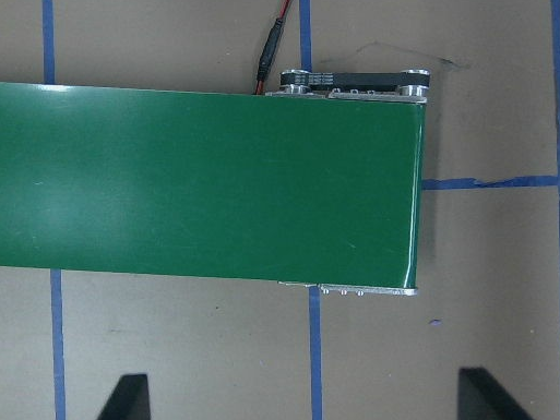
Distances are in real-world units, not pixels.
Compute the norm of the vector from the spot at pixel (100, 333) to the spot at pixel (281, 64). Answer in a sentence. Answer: The 3D distance between the spot at pixel (100, 333) and the spot at pixel (281, 64) comes to 30.7 centimeters.
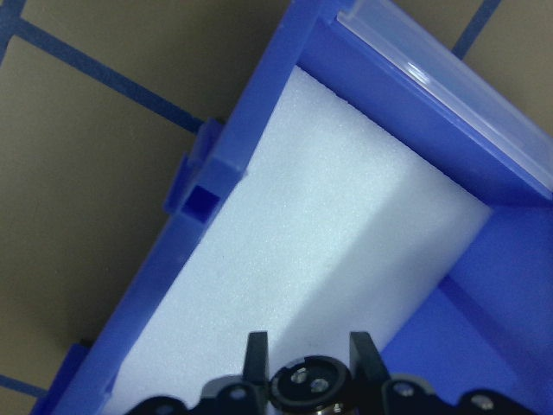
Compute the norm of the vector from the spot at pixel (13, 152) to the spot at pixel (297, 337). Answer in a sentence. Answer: The 3D distance between the spot at pixel (13, 152) and the spot at pixel (297, 337) comes to 23.2 centimeters.
